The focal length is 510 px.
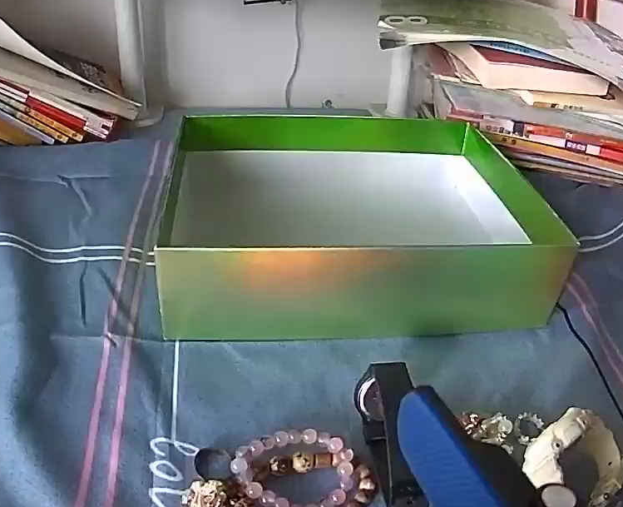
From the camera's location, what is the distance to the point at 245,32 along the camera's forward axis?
63.6cm

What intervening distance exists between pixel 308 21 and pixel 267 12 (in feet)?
0.184

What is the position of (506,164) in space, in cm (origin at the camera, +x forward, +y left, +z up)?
(40.4, -16.7, 7.1)

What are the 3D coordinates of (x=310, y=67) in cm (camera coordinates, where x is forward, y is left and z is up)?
(68.0, -0.7, 25.5)

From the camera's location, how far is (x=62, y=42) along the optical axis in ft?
1.927

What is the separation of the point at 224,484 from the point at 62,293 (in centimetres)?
19.4

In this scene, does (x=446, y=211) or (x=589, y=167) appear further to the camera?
(x=589, y=167)

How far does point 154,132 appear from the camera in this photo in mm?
591

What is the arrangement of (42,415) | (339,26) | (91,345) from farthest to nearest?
(339,26)
(91,345)
(42,415)

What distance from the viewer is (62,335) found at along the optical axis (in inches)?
11.81

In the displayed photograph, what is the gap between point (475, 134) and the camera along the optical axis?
0.454m

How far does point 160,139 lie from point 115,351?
30.5 centimetres

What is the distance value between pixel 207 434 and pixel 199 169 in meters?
0.260

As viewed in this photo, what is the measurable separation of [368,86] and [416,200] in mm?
294

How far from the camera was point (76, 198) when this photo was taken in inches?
17.34

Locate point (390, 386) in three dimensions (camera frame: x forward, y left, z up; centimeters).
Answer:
(25.3, -4.2, -6.7)

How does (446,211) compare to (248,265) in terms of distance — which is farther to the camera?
(446,211)

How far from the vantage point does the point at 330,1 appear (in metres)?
0.628

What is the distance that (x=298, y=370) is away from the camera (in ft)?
0.992

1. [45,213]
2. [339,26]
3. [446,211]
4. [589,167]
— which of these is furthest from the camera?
[339,26]

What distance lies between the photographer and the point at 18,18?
0.555m

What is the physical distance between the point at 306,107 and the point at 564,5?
458mm

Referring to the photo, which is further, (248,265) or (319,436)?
(248,265)
